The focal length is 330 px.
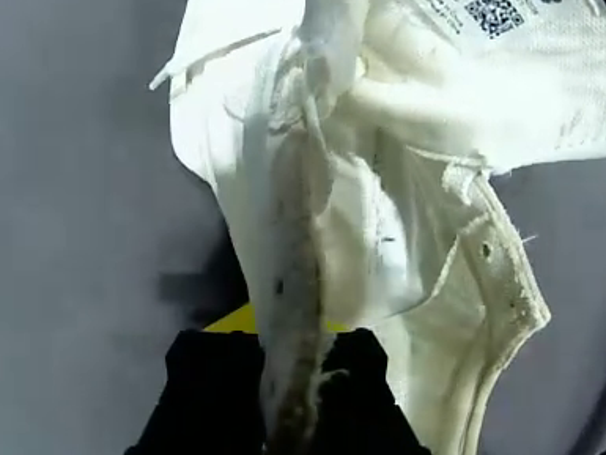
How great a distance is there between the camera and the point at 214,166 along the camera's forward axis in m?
0.176

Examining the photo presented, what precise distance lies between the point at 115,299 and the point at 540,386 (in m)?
0.322

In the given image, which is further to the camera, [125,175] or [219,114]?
[219,114]

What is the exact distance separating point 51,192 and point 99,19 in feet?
0.386

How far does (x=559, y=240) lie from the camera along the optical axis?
0.203m

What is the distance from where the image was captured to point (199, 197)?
0.559 ft

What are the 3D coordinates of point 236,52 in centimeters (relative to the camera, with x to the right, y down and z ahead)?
(-4.2, -11.0, 18.8)

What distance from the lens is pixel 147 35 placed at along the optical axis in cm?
16.2

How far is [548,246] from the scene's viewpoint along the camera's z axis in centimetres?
20.1

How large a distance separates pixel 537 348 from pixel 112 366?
298mm

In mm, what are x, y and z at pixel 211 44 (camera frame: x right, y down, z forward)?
(-57, -112, 179)

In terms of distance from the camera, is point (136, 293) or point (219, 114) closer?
point (136, 293)

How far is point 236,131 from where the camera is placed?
0.186 m

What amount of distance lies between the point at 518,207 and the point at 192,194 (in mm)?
209

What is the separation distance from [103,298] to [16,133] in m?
0.124

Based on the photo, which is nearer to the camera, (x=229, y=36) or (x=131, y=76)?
(x=131, y=76)

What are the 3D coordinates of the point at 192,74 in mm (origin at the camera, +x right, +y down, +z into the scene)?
(-66, -90, 177)

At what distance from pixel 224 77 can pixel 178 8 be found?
0.056m

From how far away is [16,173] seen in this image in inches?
6.04

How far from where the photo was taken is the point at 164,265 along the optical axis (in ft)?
0.554

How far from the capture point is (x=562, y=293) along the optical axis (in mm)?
205
